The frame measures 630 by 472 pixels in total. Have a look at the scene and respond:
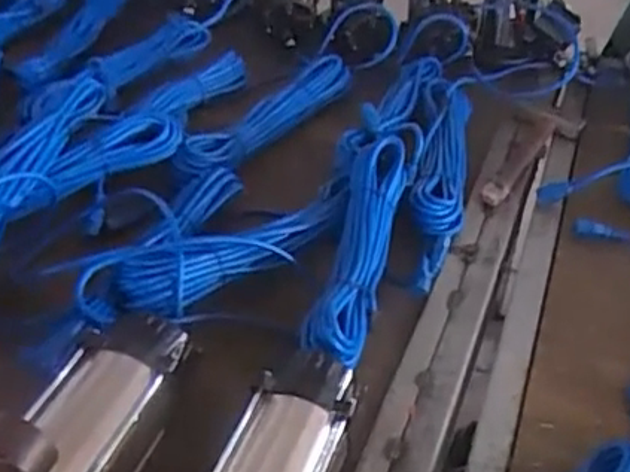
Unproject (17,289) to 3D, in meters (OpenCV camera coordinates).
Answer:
(-0.303, 0.055, 0.877)

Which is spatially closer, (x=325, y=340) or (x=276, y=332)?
(x=325, y=340)

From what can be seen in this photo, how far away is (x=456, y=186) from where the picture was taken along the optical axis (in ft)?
3.368

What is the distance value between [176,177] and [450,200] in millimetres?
341

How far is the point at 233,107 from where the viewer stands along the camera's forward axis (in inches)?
46.61

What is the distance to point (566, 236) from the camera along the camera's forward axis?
99.0cm

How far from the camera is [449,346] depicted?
0.838 metres

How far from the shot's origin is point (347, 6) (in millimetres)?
1295

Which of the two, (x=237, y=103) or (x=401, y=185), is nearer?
(x=401, y=185)

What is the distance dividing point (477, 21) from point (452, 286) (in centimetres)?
59.1

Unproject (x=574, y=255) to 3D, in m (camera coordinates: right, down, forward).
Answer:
(0.311, 0.023, 0.973)

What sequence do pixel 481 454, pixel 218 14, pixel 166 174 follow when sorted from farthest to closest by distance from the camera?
pixel 218 14 → pixel 166 174 → pixel 481 454

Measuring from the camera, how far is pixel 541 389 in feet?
2.666

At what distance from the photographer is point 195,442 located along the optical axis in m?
0.786

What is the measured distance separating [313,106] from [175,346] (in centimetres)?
57.8

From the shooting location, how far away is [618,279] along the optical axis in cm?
92.5

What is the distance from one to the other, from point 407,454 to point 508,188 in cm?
43.2

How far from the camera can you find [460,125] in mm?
1159

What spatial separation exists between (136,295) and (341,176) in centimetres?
29.9

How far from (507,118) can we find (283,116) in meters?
0.334

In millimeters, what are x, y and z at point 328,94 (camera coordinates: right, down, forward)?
(21, -208, 1227)

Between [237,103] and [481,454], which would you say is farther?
[237,103]

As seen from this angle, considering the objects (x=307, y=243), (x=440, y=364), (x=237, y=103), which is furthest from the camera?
(x=237, y=103)
